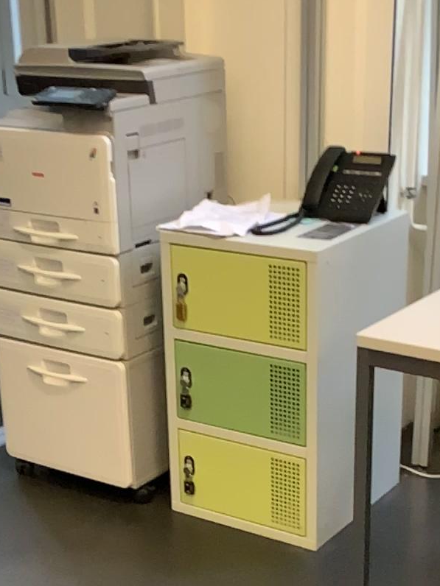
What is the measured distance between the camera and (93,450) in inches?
132

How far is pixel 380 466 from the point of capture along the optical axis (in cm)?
325

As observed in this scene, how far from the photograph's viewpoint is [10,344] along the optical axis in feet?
11.1

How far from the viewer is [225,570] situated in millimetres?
2936

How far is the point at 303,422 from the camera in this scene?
2.93 meters

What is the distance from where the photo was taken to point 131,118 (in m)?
3.11

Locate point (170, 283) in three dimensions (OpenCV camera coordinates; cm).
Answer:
(-13, -2, 317)

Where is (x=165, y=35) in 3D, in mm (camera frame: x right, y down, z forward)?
(-167, -776, 3643)

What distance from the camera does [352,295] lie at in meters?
2.97

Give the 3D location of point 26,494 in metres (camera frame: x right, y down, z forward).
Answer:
(-0.57, 0.59, 3.41)

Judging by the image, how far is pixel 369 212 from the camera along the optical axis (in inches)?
122

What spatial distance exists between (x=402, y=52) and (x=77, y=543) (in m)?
1.60

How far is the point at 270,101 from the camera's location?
3.41 metres
